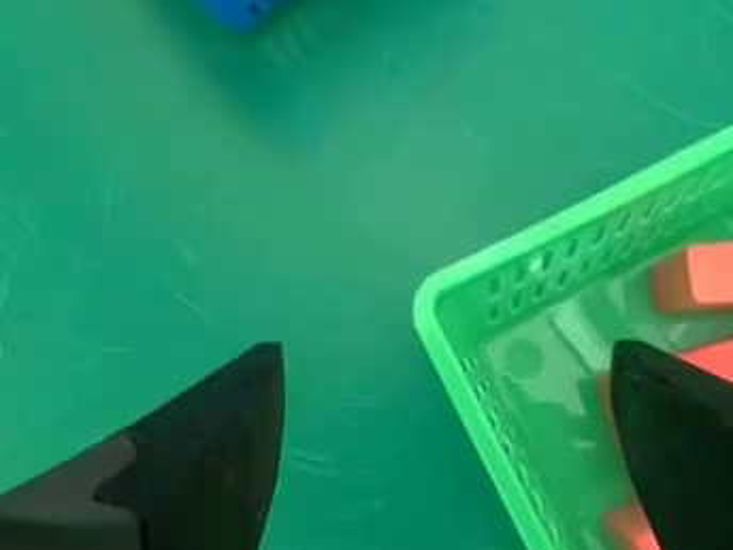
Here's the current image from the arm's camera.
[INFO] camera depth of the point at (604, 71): 8.3 inches
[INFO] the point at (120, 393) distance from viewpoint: 8.2 inches
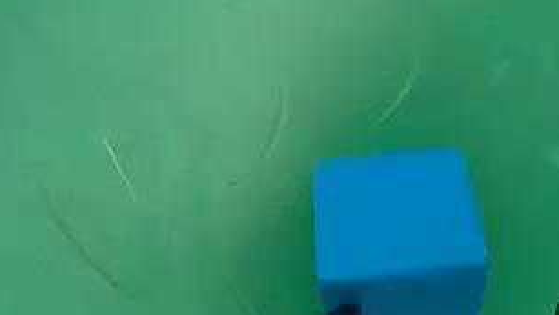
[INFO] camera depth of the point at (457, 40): 5.0 inches
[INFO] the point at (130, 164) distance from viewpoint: 5.2 inches
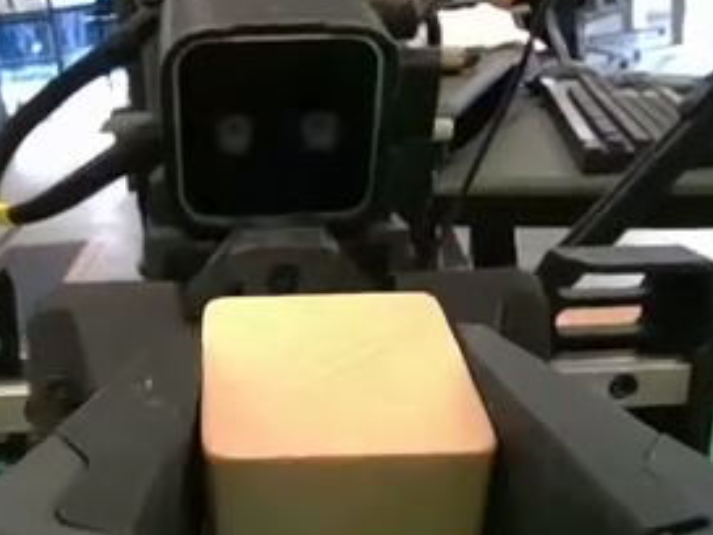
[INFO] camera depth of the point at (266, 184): 7.5 inches
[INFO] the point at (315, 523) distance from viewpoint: 3.6 inches
